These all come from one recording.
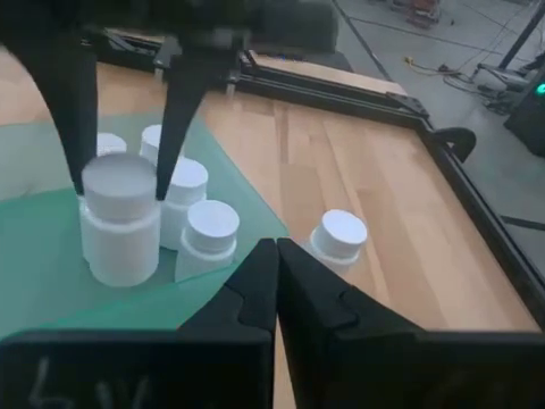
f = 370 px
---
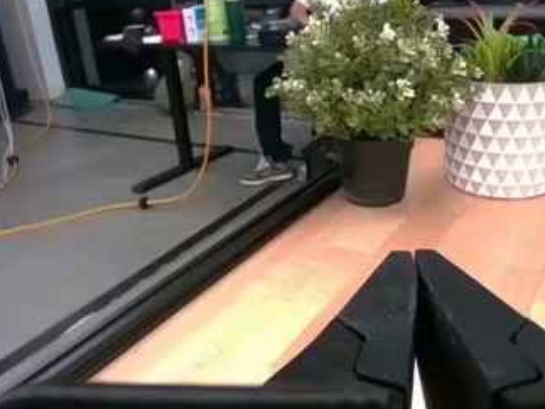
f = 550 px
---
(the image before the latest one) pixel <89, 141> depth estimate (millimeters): 178
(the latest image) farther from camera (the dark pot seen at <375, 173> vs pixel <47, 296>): pixel <47, 296>
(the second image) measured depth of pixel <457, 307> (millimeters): 77
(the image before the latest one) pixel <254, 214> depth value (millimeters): 287
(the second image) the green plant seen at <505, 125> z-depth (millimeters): 513
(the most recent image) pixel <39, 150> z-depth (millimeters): 3761
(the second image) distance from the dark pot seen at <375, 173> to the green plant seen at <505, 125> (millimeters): 137
